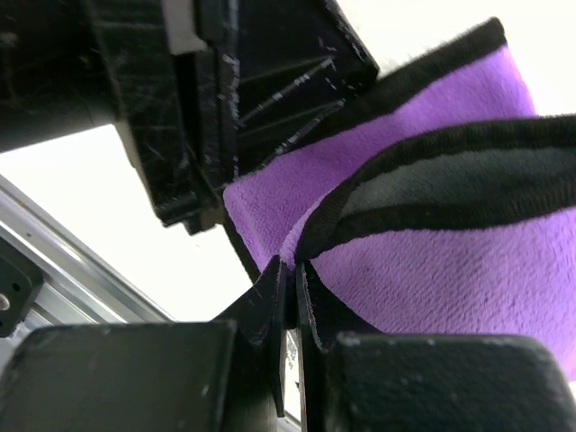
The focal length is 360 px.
Which is the more distant of point <369, 108> and point <442, 201>?
=> point <369, 108>
Which is the more distant of point <147, 174> and point <523, 324>?
=> point <523, 324>
Which is the more distant of point <375, 47> and point <286, 23>?
=> point <375, 47>
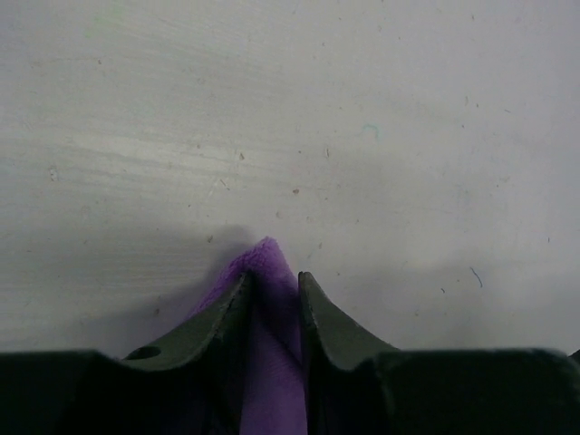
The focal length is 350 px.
Which is the more distant of point <178, 160> and point <76, 125>?
=> point <178, 160>
Which is the more distant of point <425, 141> and point <34, 389>?
=> point <425, 141>
Which is the more distant of point <229, 37> and point <497, 32>?
=> point <497, 32>
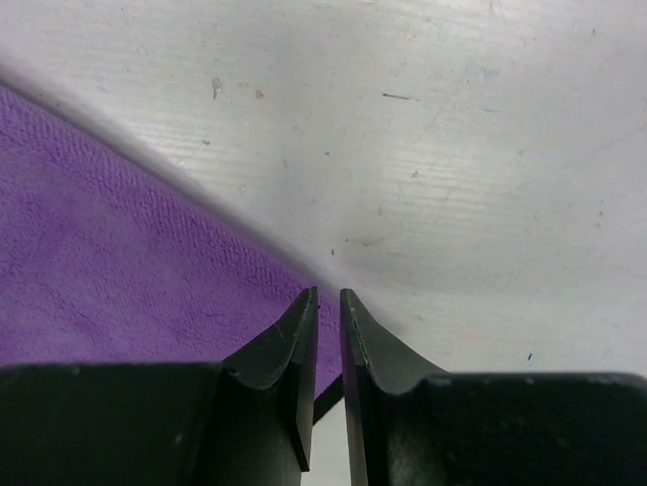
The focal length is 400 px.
Which is the more distant of point <427, 394> and point <541, 37>?
=> point <541, 37>
Which is the more distant of point <463, 342> and point <435, 109>?
=> point <463, 342>
Which is the more distant of point <348, 251> and point <119, 78>?
=> point <348, 251>
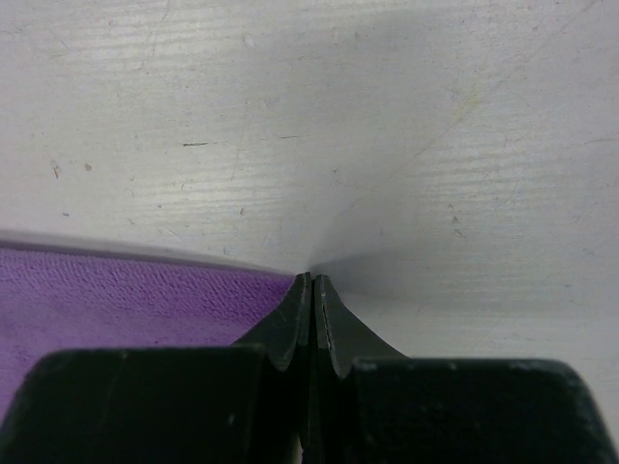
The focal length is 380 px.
Which is the more distant of point <151, 87> and point <66, 299>?
=> point <66, 299>
Which is the more distant of point <134, 183> and point <594, 49>?
=> point <134, 183>
